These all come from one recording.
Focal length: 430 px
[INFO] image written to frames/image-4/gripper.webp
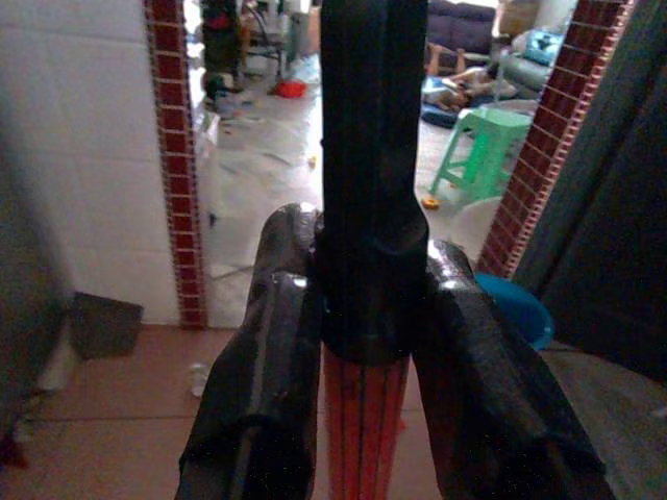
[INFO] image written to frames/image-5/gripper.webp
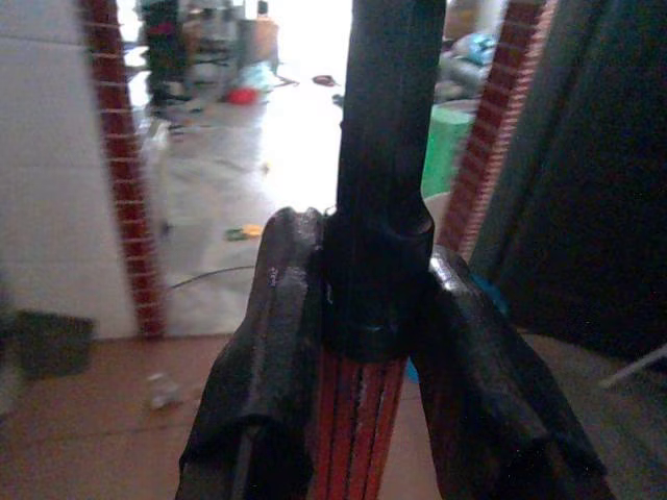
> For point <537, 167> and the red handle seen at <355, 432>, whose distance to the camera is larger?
point <537, 167>
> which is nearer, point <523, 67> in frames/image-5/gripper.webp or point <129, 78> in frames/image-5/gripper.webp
point <129, 78> in frames/image-5/gripper.webp
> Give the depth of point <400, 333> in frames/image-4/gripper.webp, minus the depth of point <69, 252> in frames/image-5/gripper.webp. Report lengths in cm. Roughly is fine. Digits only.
-91
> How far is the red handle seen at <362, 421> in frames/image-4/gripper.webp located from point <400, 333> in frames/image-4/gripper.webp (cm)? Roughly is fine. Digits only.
3
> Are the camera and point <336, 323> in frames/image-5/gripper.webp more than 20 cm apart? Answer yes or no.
No.
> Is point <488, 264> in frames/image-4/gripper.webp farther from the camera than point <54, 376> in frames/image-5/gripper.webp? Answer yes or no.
Yes.
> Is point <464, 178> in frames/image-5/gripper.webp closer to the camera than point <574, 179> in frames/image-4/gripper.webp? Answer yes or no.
No.
